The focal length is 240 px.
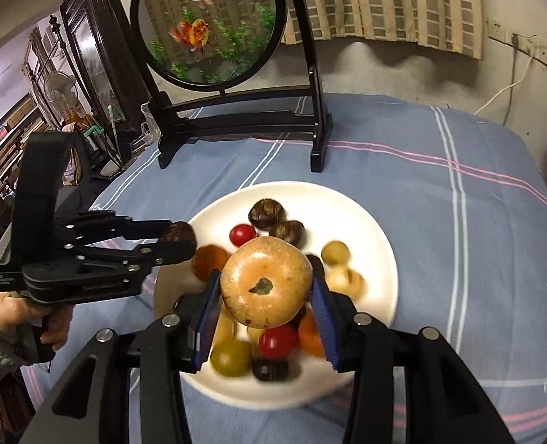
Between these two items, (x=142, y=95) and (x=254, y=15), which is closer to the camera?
(x=254, y=15)

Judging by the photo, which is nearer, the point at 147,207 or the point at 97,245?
the point at 97,245

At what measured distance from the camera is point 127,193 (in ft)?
1.414

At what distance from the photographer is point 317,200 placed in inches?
10.98

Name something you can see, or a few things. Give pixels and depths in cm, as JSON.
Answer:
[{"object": "tan-orange round fruit", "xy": [265, 286], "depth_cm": 10.3}, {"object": "round goldfish screen", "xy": [210, 25], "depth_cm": 27.0}]

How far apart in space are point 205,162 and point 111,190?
0.248 m

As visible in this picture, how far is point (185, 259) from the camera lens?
18.7 centimetres

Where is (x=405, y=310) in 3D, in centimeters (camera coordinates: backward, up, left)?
(-19.3, -8.7, -12.9)

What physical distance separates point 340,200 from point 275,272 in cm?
18.2

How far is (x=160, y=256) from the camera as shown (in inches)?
6.29

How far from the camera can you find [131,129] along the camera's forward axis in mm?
1327

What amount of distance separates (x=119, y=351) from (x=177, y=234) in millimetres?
144

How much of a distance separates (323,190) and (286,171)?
4.28 inches

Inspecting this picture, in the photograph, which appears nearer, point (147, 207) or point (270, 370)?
point (270, 370)

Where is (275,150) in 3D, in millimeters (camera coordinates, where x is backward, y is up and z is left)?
(-412, 129, -4)

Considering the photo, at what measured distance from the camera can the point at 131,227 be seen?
0.634ft

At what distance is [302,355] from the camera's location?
188 millimetres

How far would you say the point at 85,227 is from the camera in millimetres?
157
